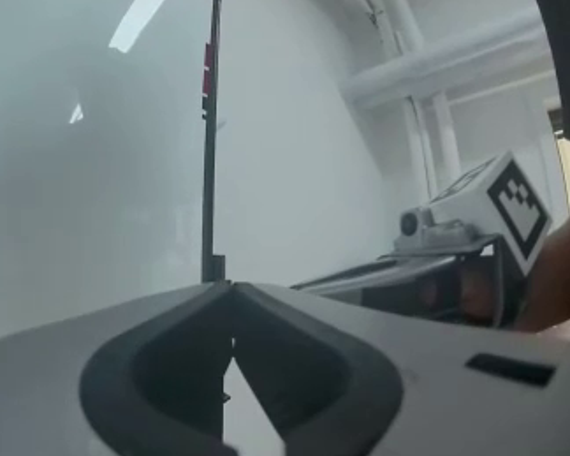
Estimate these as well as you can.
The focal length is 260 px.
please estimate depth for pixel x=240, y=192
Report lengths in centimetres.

The depth is 90.6 centimetres.

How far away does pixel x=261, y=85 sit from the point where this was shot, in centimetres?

Close to 99.5 centimetres.

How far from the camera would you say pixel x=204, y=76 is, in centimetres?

Depth: 42.3 centimetres.

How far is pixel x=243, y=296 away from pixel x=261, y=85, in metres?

It comes to 1.086 metres.

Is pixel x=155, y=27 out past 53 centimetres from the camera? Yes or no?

No.

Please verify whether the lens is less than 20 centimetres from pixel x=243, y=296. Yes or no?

Yes.

